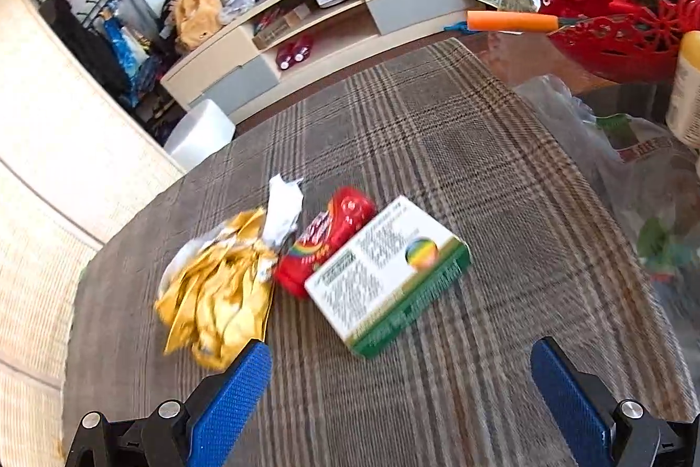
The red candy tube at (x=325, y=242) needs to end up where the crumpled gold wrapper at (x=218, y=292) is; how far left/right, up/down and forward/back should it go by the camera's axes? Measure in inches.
3.1 left, 1.4 down and 1.0 back
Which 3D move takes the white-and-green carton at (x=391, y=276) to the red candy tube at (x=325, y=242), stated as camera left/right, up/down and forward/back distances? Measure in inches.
1.9 left, 0.9 up and 1.4 forward
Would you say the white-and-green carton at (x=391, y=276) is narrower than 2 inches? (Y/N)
N.
